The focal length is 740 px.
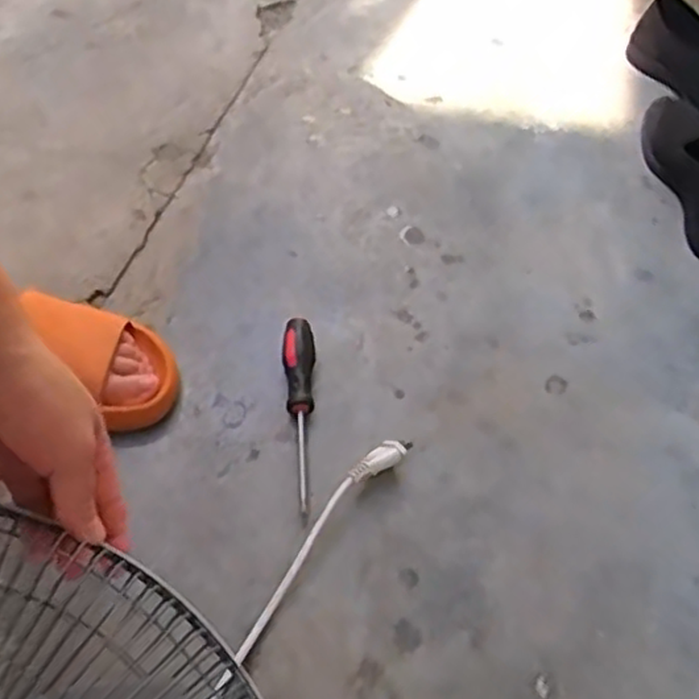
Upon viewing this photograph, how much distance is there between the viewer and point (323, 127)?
0.944 meters

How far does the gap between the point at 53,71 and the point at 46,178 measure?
0.878 ft

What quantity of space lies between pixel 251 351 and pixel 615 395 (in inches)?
13.62

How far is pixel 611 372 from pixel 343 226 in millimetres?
331

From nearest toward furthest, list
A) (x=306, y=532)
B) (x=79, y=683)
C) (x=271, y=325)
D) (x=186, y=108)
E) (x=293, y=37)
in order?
(x=79, y=683)
(x=306, y=532)
(x=271, y=325)
(x=186, y=108)
(x=293, y=37)

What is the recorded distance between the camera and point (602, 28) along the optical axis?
1090 mm

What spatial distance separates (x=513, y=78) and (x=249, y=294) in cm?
71.0

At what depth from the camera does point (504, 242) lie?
807mm

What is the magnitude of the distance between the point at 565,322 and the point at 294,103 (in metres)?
0.485

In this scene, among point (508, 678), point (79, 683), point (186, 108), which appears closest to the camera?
point (79, 683)

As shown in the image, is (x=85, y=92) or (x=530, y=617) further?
(x=85, y=92)

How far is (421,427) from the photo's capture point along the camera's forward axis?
0.654m

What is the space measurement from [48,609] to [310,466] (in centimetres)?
26.3

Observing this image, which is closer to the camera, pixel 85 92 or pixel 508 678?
pixel 508 678

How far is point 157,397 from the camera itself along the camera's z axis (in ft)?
2.117

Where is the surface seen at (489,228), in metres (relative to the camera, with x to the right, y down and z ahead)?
(0.158, -0.135, 0.820)

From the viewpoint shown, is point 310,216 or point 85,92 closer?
point 310,216

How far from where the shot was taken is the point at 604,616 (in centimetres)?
54.1

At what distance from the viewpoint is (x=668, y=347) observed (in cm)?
71.1

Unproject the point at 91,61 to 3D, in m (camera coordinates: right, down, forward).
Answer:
(-0.356, -0.399, 1.035)

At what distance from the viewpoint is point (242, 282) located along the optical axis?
76.2cm

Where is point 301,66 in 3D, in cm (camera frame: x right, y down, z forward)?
(-6.7, -39.4, 103.0)

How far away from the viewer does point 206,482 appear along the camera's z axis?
61.3 centimetres
